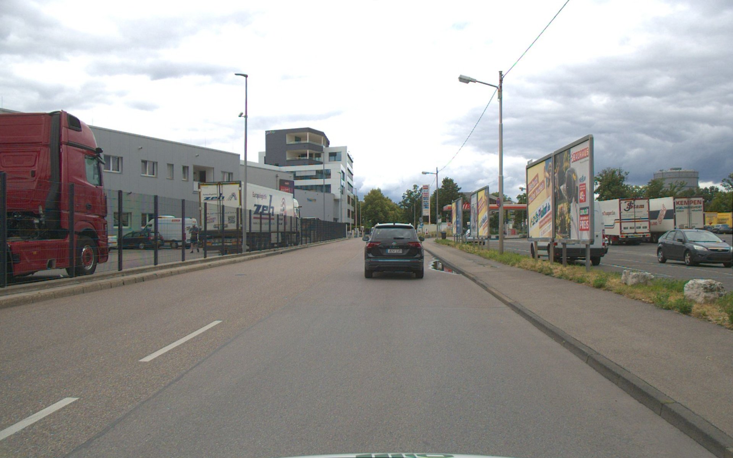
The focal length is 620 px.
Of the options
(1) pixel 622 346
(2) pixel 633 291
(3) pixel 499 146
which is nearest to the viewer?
(1) pixel 622 346

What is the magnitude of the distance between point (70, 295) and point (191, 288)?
2870mm

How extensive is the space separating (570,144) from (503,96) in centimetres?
1151

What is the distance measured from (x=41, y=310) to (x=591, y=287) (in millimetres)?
11020

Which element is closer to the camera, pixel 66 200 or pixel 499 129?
pixel 66 200

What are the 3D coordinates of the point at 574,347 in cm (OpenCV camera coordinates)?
(260, 150, 793)

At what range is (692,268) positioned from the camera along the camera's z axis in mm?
22347

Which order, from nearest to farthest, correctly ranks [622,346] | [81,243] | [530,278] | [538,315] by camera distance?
1. [622,346]
2. [538,315]
3. [81,243]
4. [530,278]

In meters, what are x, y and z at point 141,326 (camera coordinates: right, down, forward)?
(-3.54, 1.48, 9.44)

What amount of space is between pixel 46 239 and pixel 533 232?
1615 cm

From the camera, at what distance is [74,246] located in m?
14.3

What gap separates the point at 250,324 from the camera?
9716 millimetres

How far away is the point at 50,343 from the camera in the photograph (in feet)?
26.1

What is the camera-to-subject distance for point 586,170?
16755 mm

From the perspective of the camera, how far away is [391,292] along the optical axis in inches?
571

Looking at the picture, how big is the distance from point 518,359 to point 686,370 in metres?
1.80

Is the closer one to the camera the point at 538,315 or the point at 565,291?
the point at 538,315

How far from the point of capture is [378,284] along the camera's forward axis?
16.4 m

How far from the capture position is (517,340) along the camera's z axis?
335 inches

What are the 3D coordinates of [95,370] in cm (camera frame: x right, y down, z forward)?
(-295, 147, 657)

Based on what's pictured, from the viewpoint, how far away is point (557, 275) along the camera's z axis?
17.2 metres

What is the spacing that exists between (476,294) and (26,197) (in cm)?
1094

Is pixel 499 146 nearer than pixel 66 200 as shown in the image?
No
